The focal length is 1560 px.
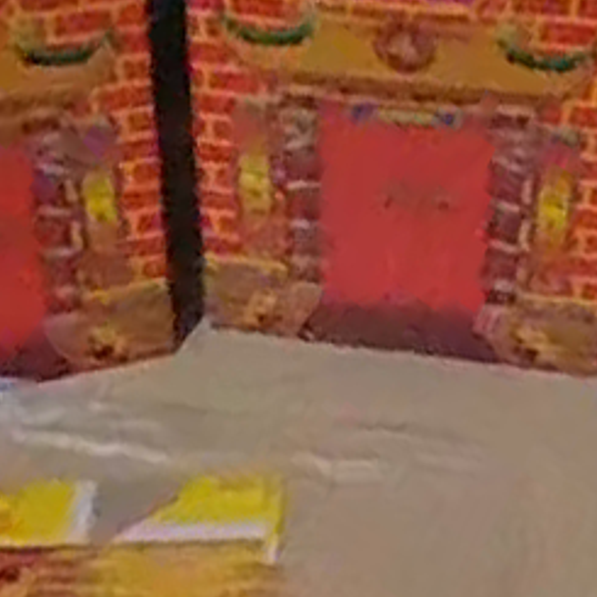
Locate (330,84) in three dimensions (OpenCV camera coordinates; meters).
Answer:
(0.023, -0.156, 1.130)

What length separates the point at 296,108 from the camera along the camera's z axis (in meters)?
1.152

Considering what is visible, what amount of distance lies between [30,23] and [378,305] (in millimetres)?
356

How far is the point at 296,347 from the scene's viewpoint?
1249mm

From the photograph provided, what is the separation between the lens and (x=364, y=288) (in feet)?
4.041

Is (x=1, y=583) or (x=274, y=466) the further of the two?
(x=274, y=466)

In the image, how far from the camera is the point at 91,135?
113.1 cm

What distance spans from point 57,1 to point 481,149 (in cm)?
32.1

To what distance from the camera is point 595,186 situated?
112.2 centimetres

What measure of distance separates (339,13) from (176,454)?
36.0 cm

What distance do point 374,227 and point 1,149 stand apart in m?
0.287

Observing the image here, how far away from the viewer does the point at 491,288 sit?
1206 mm

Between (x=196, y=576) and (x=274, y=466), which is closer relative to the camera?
(x=196, y=576)

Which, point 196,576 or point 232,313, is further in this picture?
point 232,313

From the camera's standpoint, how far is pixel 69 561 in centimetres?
108.0

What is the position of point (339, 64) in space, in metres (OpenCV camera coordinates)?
(0.030, -0.169, 1.116)

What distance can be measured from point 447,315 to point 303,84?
22.6 centimetres

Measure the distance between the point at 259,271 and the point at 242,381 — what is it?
87 mm

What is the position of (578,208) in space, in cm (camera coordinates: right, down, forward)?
(20.7, -6.6, 114.1)

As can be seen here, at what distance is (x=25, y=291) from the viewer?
3.895 feet

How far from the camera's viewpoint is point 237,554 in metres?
1.096
